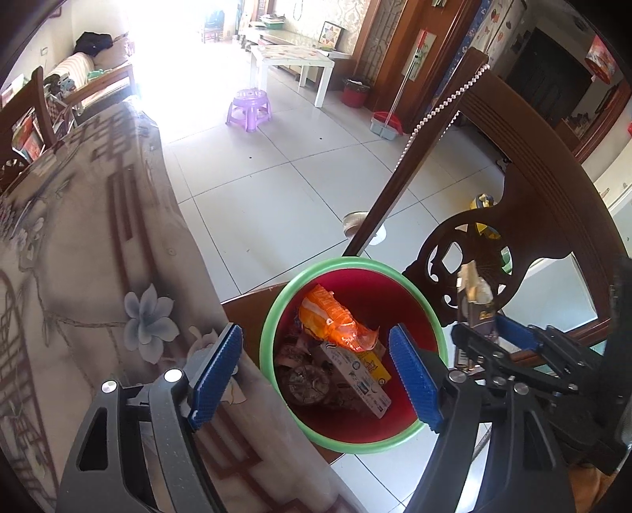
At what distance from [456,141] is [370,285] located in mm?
2566

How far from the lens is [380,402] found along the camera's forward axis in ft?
1.010

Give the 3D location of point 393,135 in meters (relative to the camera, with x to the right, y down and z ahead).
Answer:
(0.601, -1.008, 1.622)

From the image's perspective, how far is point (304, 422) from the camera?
0.247m

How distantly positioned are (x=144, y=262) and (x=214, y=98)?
82.74 inches

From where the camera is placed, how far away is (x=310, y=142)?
1.450 meters

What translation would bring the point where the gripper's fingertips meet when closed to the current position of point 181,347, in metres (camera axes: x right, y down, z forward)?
(-0.105, 0.029, 0.031)

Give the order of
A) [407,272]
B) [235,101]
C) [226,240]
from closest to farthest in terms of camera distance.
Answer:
1. [407,272]
2. [226,240]
3. [235,101]

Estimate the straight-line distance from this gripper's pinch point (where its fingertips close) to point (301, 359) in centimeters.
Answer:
24.5

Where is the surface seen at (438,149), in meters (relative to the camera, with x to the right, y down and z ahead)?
(1.105, -1.052, 1.808)

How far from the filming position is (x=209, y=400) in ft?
0.240

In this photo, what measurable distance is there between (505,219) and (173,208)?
0.412 metres

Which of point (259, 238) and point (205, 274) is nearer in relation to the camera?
point (205, 274)

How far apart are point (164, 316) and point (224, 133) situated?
157.4cm

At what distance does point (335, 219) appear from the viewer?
120.5cm

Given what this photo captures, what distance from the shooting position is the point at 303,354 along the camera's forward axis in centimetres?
35.0

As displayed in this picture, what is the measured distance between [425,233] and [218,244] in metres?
1.111

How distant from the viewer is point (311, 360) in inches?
13.40

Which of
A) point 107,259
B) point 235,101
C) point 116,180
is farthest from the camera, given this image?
point 235,101

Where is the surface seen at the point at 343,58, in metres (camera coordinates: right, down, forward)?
(0.248, -1.913, 1.615)

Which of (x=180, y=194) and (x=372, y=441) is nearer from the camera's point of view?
(x=372, y=441)

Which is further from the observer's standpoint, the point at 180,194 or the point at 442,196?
the point at 442,196

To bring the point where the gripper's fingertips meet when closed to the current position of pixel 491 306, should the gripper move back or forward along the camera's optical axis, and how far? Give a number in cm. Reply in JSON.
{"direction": "forward", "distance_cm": 2.5}

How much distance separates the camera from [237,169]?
1231mm

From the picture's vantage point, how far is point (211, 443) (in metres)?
0.133

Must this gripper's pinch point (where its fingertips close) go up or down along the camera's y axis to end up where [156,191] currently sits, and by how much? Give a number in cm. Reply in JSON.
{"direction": "up", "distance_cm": 11.9}

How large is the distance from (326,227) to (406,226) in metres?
0.472
